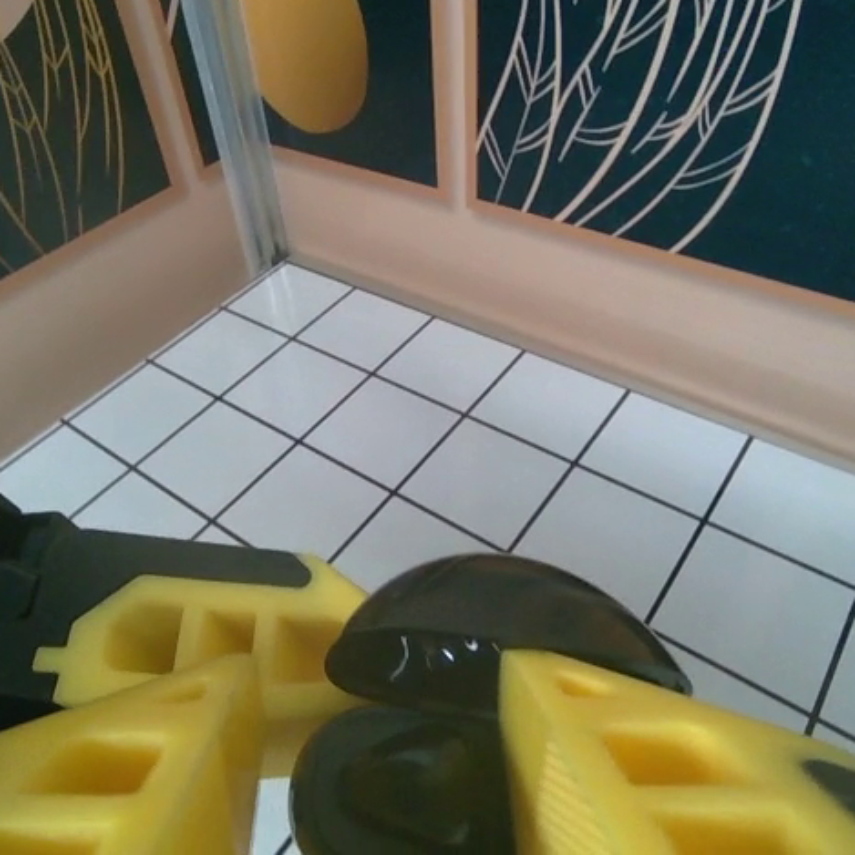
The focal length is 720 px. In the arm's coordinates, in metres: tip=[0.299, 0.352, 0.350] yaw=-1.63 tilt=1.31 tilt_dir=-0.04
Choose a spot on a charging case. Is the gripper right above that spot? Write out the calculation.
Charging case: at (494, 640)
Going straight down, the gripper lands at: (384, 705)
Error right in the image ≈ 0.015 m
Error up in the image ≈ 0.000 m
Image right, in the arm's axes = (cos(yaw), sin(yaw)) = (cos(-1.63), sin(-1.63)) = (-0.059, -0.998)
Image up, in the arm's axes = (-sin(yaw), cos(yaw)) = (0.998, -0.059)
Move = error right * image right + error up * image up = 0.015 * (-0.059, -0.998) + 0.000 * (0.998, -0.059) = (-0.001, -0.015) m
New position = tip + move = (0.299, 0.352) + (-0.001, -0.015) = (0.298, 0.337) m
Distance to move = sqrt((-0.001)^2 + (-0.015)^2) = 0.015 m
Lined up (within 0.02 m)? 0.015 < 0.02, so yes
